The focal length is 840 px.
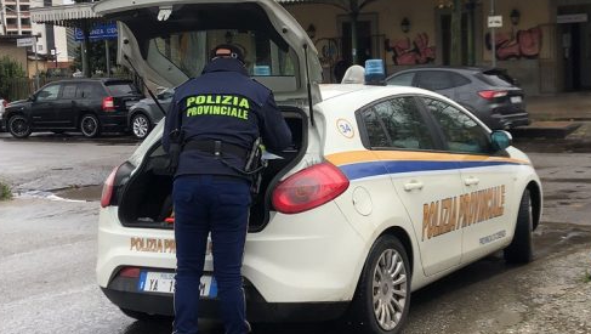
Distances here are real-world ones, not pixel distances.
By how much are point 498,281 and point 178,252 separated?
267cm

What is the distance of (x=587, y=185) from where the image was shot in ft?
34.9

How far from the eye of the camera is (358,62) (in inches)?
1177

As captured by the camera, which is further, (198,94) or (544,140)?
(544,140)

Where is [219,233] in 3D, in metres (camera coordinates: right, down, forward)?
(-0.37, 0.32, 4.04)

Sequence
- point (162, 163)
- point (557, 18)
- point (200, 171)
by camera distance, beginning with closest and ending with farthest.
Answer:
point (200, 171) < point (162, 163) < point (557, 18)

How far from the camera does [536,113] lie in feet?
68.9

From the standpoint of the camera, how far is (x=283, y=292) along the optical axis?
4207 mm

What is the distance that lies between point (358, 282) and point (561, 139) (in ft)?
44.7

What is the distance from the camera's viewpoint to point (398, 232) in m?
4.72

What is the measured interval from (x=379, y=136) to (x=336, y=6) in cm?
2429

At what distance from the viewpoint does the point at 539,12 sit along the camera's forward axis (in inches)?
1026

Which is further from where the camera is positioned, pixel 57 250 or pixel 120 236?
pixel 57 250

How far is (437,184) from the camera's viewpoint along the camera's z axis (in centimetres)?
509

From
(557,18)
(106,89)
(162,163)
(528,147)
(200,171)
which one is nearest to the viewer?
(200,171)

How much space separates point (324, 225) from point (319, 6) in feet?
89.1

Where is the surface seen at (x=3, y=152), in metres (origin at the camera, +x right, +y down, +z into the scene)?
(-6.42, -0.32, 18.68)

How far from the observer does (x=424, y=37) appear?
28485mm

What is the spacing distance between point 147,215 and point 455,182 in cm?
193

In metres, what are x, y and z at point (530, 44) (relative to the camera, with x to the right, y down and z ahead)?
(7.49, -3.90, 26.26)

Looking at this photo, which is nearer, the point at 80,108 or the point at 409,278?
the point at 409,278

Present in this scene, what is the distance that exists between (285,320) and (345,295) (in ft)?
1.07

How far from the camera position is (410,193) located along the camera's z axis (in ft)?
15.8
